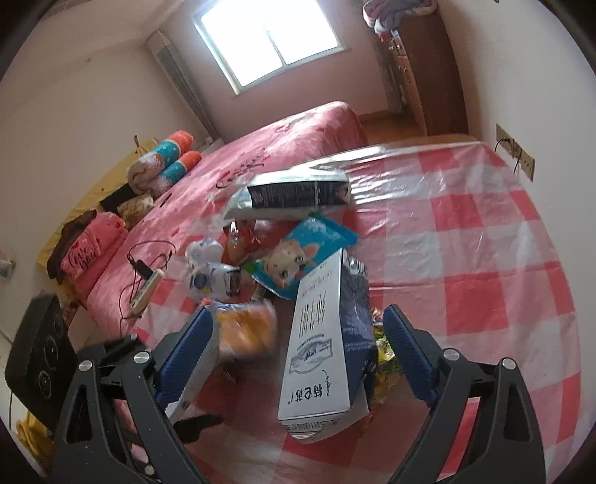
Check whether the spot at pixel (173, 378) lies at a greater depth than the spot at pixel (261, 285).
nope
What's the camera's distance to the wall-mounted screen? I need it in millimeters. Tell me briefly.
I don't see a wall-mounted screen.
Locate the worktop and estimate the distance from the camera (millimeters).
(465, 260), 172 millimetres
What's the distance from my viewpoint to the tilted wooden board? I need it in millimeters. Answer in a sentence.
The camera can't see the tilted wooden board from here.
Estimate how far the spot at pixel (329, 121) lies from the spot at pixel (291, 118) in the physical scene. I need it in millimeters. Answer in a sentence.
Between the spot at pixel (291, 118) and the spot at pixel (329, 121), the distance is 537 millimetres.
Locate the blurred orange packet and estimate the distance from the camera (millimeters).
(246, 327), 190 millimetres
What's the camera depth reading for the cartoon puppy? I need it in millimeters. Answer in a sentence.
By my estimate, the cartoon puppy is 227 millimetres from the camera.
